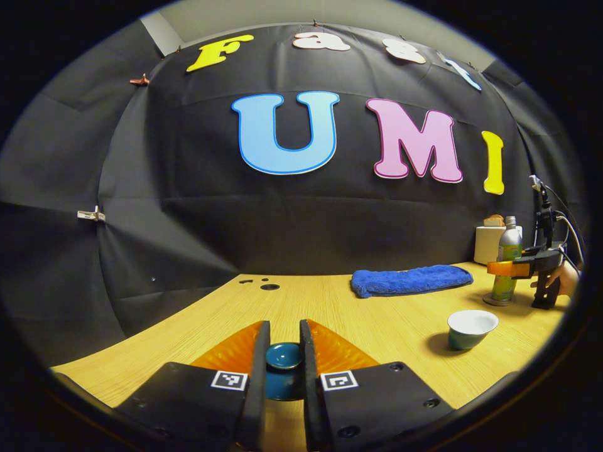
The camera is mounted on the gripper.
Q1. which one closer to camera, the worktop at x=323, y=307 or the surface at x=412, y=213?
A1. That's the worktop at x=323, y=307.

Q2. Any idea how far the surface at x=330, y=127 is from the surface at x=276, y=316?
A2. They're about 58.9 cm apart.

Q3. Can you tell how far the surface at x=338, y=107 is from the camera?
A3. Depth: 53.1 cm.

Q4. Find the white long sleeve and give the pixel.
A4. I don't see the white long sleeve anywhere in the frame.

